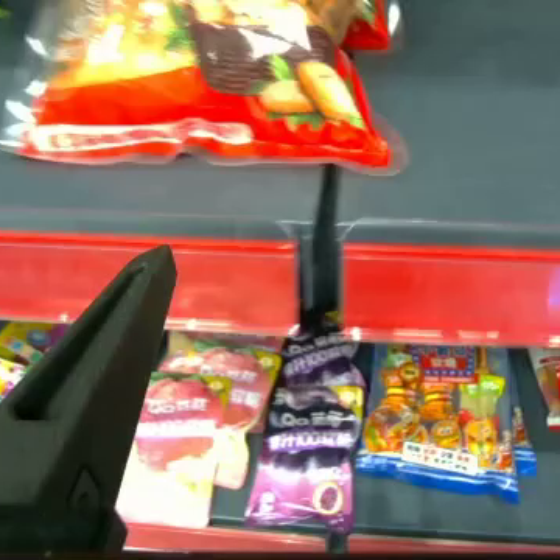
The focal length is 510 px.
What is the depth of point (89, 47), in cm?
21.1
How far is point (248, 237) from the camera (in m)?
0.187
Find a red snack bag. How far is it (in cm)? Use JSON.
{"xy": [206, 94], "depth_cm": 20.5}
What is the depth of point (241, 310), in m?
0.195
